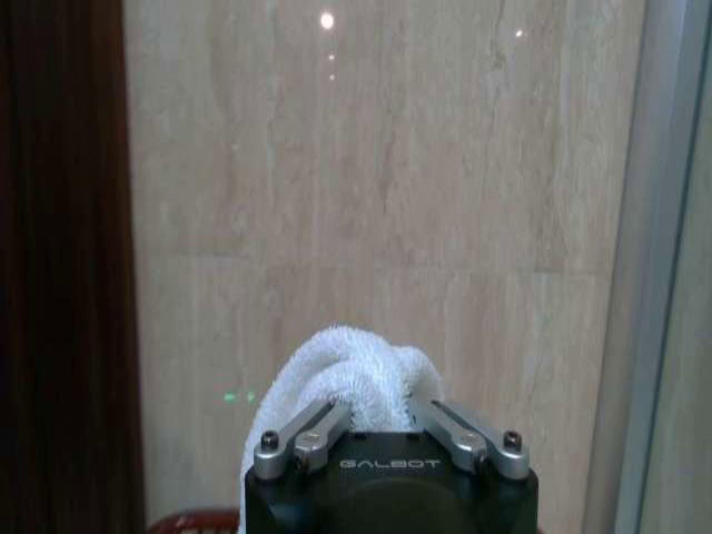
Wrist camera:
The point at (630, 167) has a depth from the camera of 383 millimeters.
The distance between the lens and the point at (464, 279) is 402 millimeters.
The point at (261, 156) appears at a camera distance of 378 millimeters.
Straight-line distance, the point at (510, 149) to the point at (630, 167): 129 millimeters.
